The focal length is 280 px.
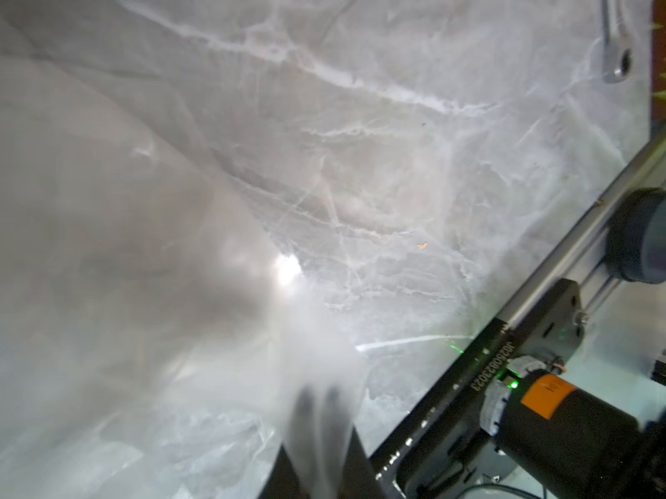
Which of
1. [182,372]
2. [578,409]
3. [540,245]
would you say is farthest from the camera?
[540,245]

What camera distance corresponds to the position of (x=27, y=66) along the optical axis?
0.073 m

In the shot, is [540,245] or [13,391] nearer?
[13,391]

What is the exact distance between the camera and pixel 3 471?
8.9 centimetres

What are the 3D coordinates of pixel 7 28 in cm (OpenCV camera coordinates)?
(-8.7, -5.5, 6.9)

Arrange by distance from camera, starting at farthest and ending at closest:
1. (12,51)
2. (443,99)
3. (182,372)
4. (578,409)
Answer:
(578,409), (443,99), (182,372), (12,51)

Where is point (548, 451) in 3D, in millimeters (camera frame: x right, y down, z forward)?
(124, 109, 170)

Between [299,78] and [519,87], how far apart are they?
0.460 feet

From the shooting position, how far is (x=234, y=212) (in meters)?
0.108

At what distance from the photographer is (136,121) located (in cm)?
8.7

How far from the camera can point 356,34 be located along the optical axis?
0.116m

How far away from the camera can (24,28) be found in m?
0.071

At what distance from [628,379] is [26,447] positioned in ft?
1.866

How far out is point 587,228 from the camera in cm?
24.4

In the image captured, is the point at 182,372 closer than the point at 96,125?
No

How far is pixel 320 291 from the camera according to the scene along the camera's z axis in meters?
0.134

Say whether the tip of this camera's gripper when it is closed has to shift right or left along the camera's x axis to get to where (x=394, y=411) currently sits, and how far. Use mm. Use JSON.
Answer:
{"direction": "right", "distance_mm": 43}

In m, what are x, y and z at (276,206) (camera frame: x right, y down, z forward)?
(-0.024, -0.017, 0.115)

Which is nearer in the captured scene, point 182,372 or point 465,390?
point 182,372

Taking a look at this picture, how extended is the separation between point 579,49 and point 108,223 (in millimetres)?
280

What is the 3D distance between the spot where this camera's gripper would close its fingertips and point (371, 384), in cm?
7.7

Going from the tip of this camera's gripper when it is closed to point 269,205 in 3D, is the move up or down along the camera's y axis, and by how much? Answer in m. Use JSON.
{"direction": "up", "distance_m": 0.067}

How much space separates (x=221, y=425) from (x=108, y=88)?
0.423 ft

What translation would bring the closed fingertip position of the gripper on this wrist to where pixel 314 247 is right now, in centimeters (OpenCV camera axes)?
(-0.4, -5.0, 3.2)

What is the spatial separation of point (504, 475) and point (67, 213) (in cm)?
34.0

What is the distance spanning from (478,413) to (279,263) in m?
0.178

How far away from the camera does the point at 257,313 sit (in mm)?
121
